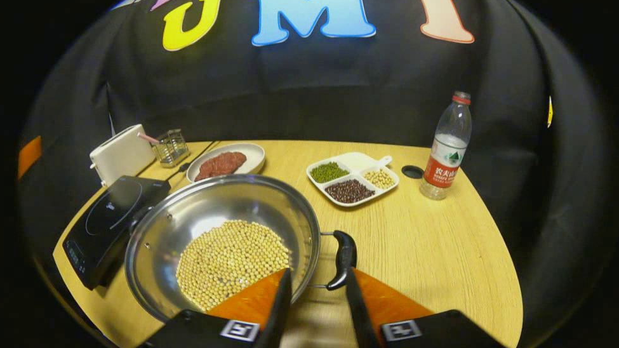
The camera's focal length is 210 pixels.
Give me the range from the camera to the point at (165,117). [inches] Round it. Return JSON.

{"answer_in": 25}

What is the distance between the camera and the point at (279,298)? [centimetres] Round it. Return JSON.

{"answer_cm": 9}

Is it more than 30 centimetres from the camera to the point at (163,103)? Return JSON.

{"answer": true}

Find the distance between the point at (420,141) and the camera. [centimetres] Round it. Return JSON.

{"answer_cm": 51}

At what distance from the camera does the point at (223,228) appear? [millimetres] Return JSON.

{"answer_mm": 277}

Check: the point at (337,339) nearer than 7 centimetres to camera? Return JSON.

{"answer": false}

